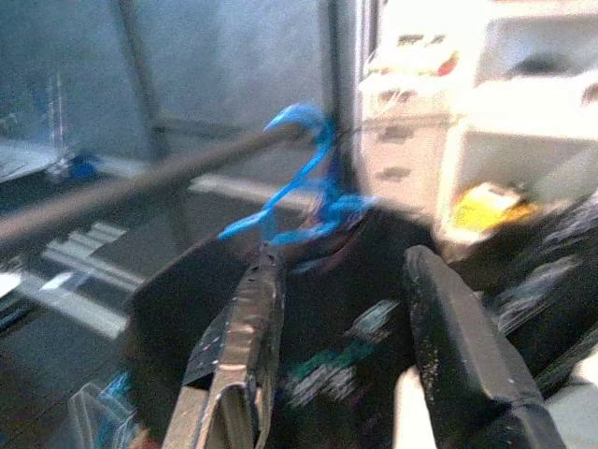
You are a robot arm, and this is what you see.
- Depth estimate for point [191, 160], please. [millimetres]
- Approx. 316 mm.
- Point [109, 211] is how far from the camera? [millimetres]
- Approx. 254 mm.
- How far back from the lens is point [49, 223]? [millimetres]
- Approx. 220 mm.
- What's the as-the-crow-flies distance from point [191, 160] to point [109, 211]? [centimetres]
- Approx. 8.5 cm.
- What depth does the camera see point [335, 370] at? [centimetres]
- Approx. 46.1 cm.
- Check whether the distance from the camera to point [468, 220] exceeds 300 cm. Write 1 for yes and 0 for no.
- 0
